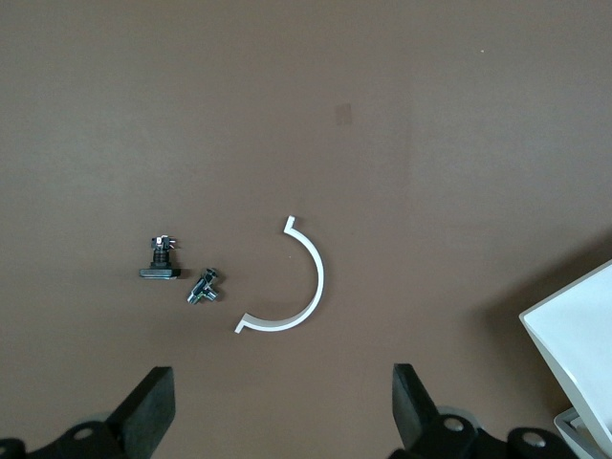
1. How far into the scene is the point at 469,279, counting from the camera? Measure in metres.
0.557m
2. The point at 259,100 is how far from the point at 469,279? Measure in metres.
0.411m
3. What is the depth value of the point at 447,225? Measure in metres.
0.550m
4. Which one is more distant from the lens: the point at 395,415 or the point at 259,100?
the point at 259,100
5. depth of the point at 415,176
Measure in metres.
0.545m
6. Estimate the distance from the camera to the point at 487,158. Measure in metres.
0.538m
